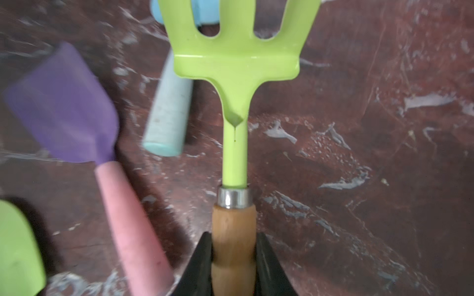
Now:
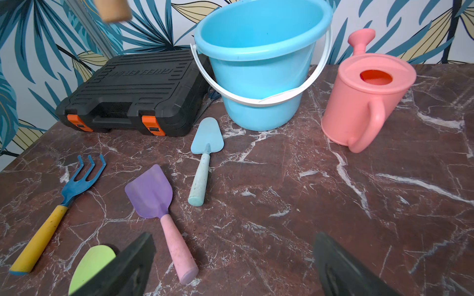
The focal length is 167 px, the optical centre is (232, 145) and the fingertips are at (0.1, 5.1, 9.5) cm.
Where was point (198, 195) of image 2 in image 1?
[164, 140]
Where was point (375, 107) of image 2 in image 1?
out of view
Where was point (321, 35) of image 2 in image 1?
out of view
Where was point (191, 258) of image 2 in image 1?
[160, 262]
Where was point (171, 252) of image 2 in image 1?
[119, 252]
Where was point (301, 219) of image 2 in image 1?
[387, 202]
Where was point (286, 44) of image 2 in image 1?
out of view
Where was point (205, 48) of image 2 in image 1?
out of view
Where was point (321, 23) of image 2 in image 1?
out of view
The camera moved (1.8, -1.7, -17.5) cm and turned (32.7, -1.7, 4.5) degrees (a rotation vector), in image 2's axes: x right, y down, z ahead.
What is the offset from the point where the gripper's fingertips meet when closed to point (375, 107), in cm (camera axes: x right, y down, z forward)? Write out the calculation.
Same point in image 1: out of view, so can't triangulate
Depth by eye ~ 22.9 cm
Right of the camera ~ 19.6 cm
Down from the camera ~ -4.9 cm
From the fingertips = (right, down, depth) - fingertips = (19.6, -4.9, 22.9) - (0.1, 5.1, 9.5) = (19.5, -10.0, 13.4) cm
Between the fingers? no
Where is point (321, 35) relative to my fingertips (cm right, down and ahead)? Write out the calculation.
Same point in image 1: out of view, so can't triangulate
Depth by eye ~ 22.1 cm
Right of the camera ~ 11.9 cm
Down from the camera ~ -13.7 cm
From the fingertips = (right, down, depth) - fingertips = (11.9, -13.7, 22.1) - (0.1, 5.1, 9.5) = (11.8, -18.8, 12.6) cm
Between the fingers? no
